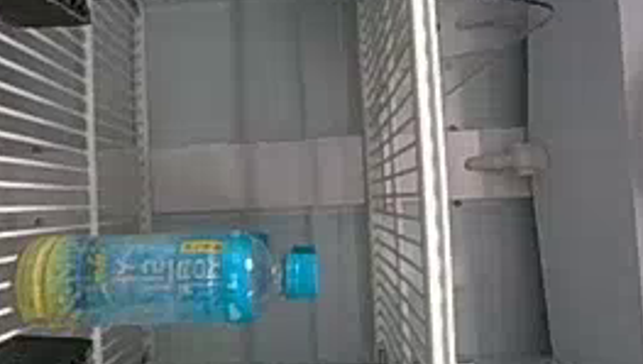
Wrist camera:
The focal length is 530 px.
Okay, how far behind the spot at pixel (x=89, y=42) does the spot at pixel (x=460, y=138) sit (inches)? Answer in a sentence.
The depth of the spot at pixel (x=460, y=138) minus the depth of the spot at pixel (x=89, y=42) comes out to 6.8 inches.
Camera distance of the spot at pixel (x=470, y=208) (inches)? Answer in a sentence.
In this image, the depth of the spot at pixel (x=470, y=208) is roughly 26.2 inches.
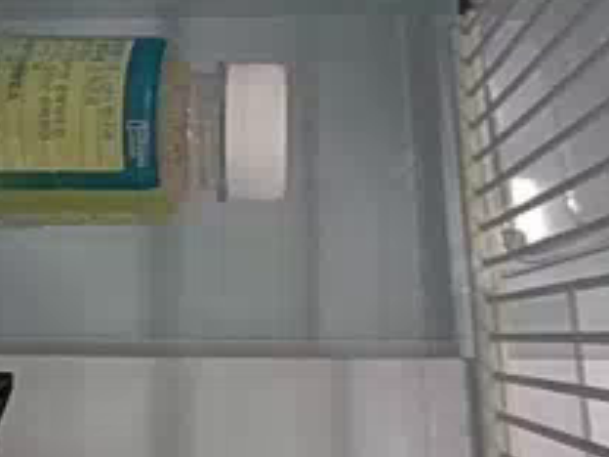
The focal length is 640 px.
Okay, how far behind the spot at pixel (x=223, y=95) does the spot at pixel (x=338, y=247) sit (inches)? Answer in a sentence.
The depth of the spot at pixel (x=338, y=247) minus the depth of the spot at pixel (x=223, y=95) comes out to 6.5 inches.
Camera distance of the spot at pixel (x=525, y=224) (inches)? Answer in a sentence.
In this image, the depth of the spot at pixel (x=525, y=224) is roughly 10.9 inches.
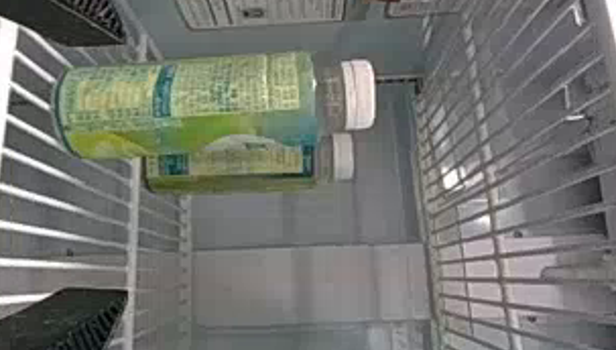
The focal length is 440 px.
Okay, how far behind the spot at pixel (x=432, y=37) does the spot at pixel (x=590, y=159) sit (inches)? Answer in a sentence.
The depth of the spot at pixel (x=590, y=159) minus the depth of the spot at pixel (x=432, y=37) comes out to 3.7 inches.
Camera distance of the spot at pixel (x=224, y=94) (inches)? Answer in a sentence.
In this image, the depth of the spot at pixel (x=224, y=94) is roughly 9.3 inches.
